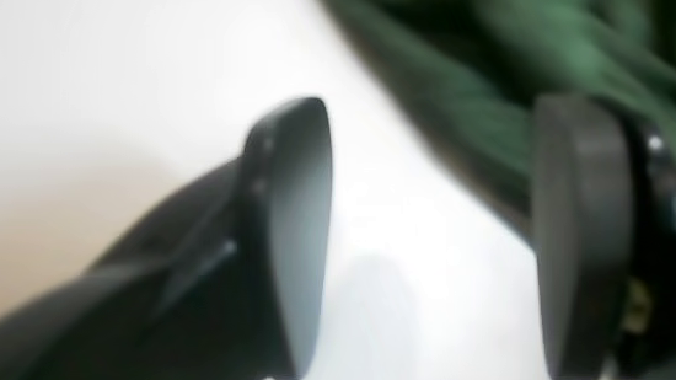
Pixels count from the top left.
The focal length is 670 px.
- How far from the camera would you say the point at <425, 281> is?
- Relative to the camera, the point at <425, 281> sits at a depth of 17.5 cm.
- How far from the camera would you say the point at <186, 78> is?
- Relative to the camera, the point at <186, 78> sits at a depth of 17.4 cm.
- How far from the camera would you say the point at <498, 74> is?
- Relative to the camera, the point at <498, 74> sits at a depth of 17.5 cm.
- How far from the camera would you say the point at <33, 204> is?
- Relative to the camera, the point at <33, 204> sits at a depth of 16.3 cm.
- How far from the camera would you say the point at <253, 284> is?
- Relative to the camera, the point at <253, 284> sits at a depth of 9.4 cm.
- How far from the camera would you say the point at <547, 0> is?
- Relative to the camera, the point at <547, 0> sits at a depth of 17.1 cm.
